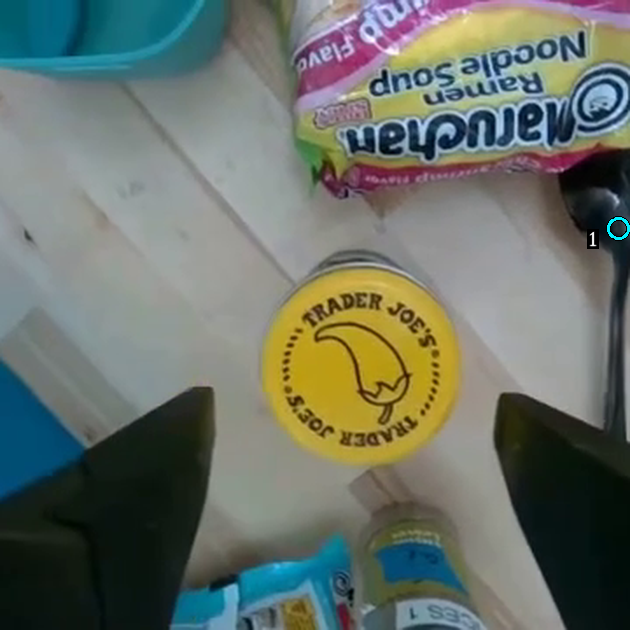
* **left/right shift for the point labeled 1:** 10.6 cm right
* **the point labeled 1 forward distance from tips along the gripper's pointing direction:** 11.4 cm
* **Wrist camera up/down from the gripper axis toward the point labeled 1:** up
